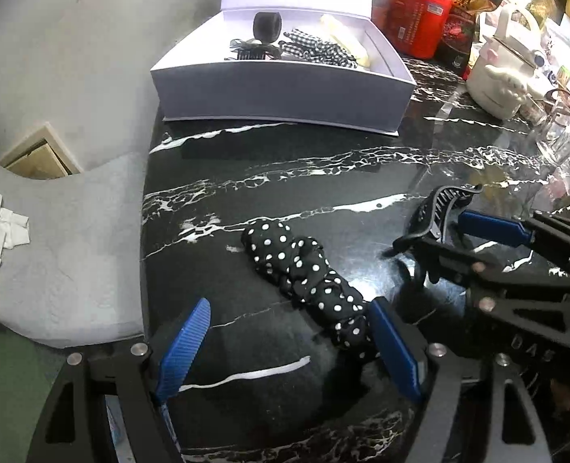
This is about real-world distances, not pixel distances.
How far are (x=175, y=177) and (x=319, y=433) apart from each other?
195mm

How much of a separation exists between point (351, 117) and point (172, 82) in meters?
0.156

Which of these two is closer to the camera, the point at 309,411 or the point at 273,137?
the point at 309,411

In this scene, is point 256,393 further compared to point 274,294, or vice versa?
point 274,294

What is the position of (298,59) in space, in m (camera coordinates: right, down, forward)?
(0.016, -0.207, 0.248)

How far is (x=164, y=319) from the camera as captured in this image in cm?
12.7

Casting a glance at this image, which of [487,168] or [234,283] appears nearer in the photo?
[234,283]

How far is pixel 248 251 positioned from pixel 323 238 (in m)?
0.046

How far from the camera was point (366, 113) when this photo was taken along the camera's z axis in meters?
0.185

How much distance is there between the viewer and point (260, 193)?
167 millimetres

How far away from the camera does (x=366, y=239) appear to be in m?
0.153

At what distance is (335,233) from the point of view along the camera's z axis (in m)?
0.155

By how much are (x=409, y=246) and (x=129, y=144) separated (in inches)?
28.76

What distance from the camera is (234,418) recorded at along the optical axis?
4.07 inches

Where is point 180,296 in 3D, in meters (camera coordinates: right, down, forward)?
(-0.062, 0.038, 0.134)

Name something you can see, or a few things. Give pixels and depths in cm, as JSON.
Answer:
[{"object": "marble table", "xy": [338, 173], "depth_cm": 17.7}, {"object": "white box", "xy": [282, 92], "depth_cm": 17.5}]

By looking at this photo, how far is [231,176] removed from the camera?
174mm

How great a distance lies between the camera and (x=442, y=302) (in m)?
0.133
